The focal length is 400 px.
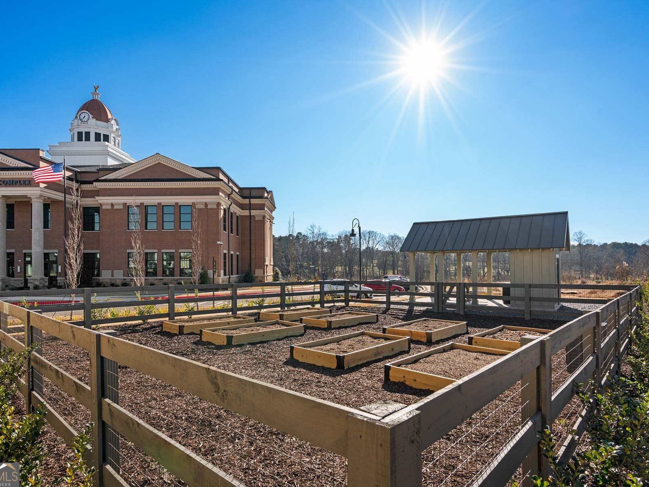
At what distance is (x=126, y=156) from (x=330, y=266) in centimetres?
3732

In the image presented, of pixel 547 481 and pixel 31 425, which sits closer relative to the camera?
pixel 547 481

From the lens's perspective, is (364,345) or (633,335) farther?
(364,345)

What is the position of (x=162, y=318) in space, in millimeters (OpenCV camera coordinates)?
(-5001, 2309, 12152)

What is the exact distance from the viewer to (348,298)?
16823mm

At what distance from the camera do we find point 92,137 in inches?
2080

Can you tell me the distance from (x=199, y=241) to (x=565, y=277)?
39213 millimetres

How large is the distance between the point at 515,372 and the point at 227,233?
36.4 metres

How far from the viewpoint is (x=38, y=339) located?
4.60m

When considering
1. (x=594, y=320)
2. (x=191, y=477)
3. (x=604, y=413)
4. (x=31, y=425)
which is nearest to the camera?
(x=191, y=477)

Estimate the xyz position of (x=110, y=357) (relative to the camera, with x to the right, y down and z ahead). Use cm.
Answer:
(-150, 80, 276)

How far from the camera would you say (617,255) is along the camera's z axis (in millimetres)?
79238

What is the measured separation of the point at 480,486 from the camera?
6.29ft

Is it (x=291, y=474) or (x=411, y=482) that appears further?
(x=291, y=474)

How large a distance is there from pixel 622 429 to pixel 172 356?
340 cm

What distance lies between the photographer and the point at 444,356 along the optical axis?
7369 mm

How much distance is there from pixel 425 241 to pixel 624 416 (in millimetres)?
16353

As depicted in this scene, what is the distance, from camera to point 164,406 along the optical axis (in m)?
5.02

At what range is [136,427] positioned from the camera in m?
2.44

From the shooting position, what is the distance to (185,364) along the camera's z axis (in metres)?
2.22

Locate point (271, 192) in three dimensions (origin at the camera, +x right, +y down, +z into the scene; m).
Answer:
(-6.20, -6.01, 46.73)

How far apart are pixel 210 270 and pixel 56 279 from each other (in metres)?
13.4

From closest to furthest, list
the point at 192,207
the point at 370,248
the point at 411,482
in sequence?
the point at 411,482, the point at 192,207, the point at 370,248
